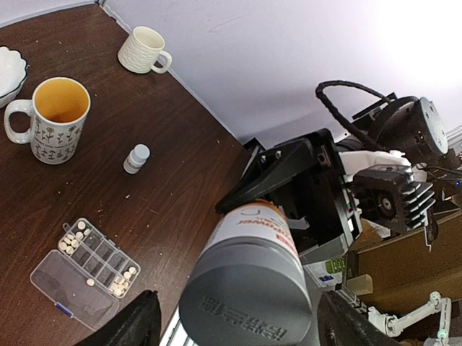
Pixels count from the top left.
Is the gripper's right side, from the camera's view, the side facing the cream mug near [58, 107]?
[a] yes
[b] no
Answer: b
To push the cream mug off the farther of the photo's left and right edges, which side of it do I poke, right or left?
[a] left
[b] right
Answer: a
